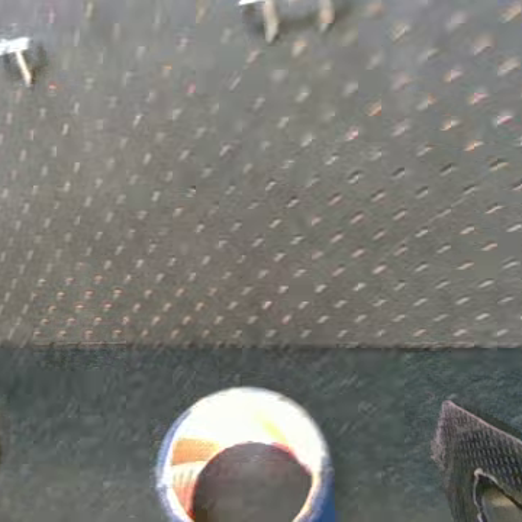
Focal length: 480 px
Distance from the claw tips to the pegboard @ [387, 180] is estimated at 21.6 cm.
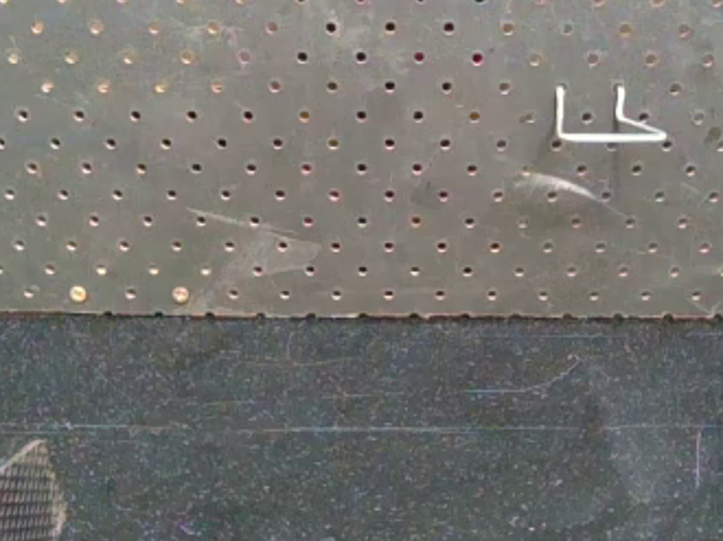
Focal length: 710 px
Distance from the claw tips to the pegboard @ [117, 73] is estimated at 27.2 cm.
